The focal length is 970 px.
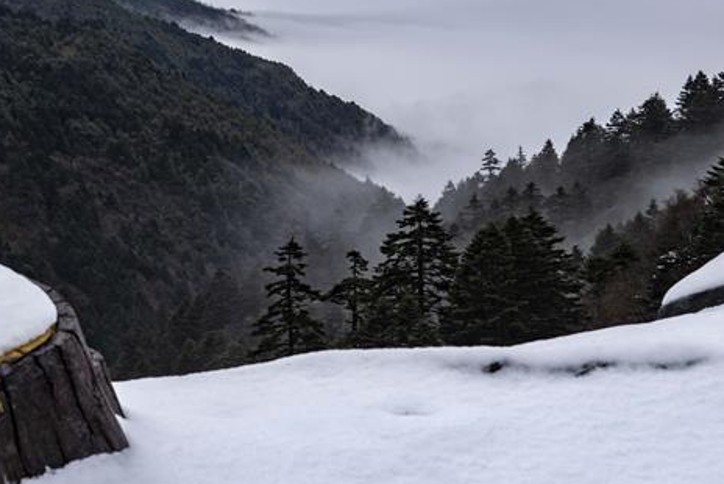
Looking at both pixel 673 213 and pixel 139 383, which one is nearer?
pixel 139 383

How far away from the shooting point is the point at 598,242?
6827 centimetres

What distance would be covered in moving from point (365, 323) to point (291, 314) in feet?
11.8

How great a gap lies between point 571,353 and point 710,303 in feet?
15.1

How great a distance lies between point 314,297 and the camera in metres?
32.3

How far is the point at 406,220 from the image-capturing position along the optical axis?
36.8 m

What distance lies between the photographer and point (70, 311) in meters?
11.6

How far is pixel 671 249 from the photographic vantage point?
47.0 metres

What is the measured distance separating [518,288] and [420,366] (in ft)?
60.7

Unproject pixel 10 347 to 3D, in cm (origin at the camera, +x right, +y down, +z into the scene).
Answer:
(-366, 109, 998)

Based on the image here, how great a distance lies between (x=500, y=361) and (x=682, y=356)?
2.60m

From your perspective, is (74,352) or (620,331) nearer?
(74,352)

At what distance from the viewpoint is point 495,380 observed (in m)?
14.1

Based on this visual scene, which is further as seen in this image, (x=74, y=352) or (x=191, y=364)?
(x=191, y=364)

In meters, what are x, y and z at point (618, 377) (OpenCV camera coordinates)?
(3.50, 1.84, 13.38)

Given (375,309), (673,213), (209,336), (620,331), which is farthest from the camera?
(209,336)

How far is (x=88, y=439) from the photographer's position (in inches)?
419

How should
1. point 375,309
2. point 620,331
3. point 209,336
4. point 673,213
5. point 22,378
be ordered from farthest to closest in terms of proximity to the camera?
point 209,336 > point 673,213 > point 375,309 > point 620,331 > point 22,378

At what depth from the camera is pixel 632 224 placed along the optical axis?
72.1 metres

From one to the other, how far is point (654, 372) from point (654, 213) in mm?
61897

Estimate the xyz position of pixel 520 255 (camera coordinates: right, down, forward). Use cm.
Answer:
(533, 43, 3278)

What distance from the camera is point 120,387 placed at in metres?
15.1

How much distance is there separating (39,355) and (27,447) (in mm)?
949
